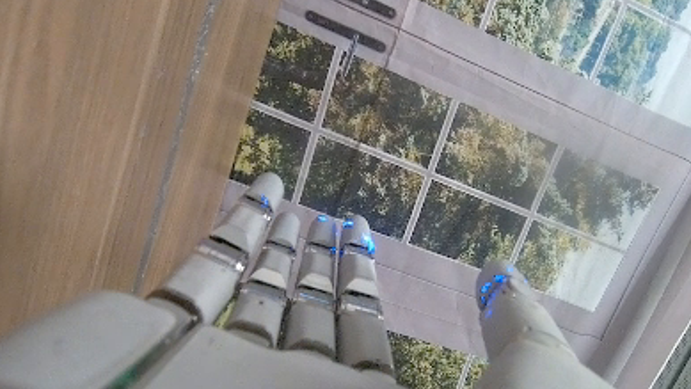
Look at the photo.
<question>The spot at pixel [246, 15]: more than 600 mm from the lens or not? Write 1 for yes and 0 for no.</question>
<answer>0</answer>
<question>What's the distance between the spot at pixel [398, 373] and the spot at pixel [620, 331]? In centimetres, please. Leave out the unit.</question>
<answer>42.9</answer>
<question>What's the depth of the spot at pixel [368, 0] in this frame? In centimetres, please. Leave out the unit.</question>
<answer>62.7</answer>
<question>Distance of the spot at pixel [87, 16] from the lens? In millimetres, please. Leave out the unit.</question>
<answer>229</answer>
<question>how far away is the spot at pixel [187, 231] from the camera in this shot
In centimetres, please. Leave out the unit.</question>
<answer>51.4</answer>
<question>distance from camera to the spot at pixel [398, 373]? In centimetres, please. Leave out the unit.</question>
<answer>69.9</answer>
